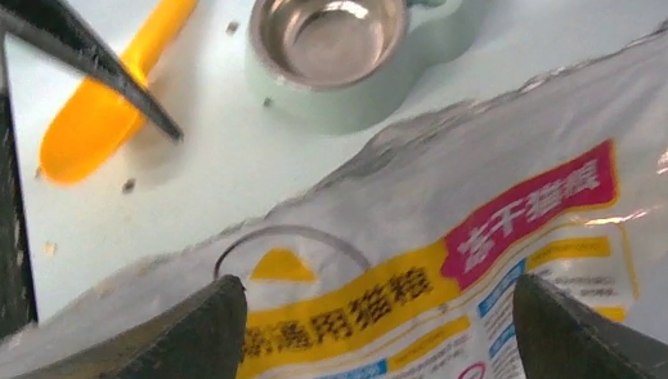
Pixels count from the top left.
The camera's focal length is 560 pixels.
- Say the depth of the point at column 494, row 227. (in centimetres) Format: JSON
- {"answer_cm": 21.5}
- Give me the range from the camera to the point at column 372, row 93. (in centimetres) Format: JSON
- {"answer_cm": 47.6}
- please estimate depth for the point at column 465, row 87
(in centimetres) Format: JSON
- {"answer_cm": 50.2}
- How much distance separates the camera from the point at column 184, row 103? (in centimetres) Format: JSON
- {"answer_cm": 53.5}
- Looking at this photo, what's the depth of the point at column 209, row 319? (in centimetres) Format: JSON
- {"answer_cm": 12.0}
